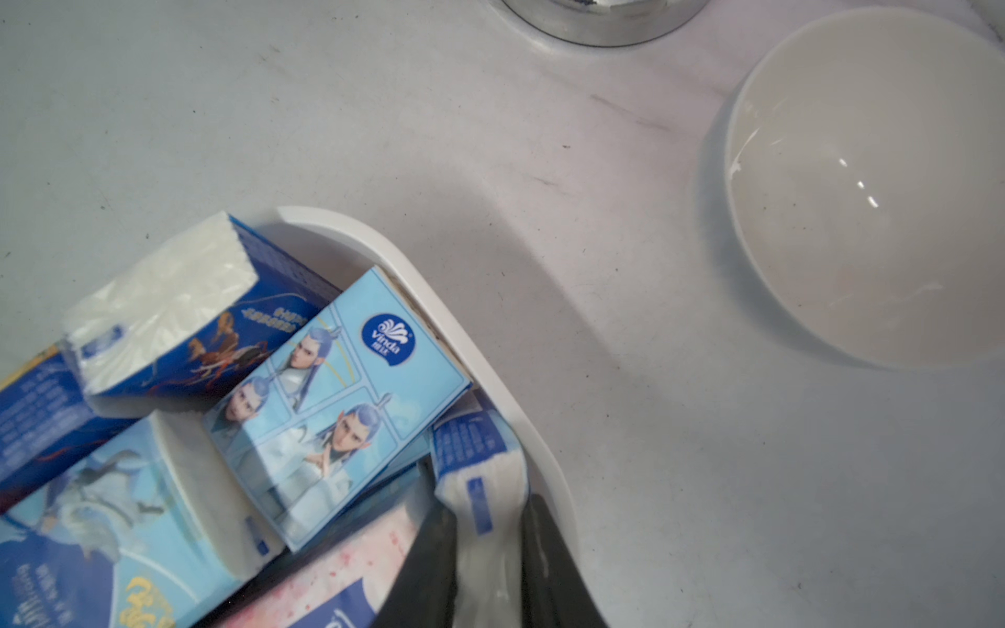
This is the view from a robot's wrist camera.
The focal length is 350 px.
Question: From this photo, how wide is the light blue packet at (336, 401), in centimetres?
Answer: Somewhere near 5 cm.

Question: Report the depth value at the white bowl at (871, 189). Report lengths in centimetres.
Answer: Roughly 18 cm from the viewpoint.

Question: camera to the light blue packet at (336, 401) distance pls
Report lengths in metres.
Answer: Close to 0.11 m.

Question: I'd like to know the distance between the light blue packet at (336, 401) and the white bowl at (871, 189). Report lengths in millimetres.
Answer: Close to 275 mm.

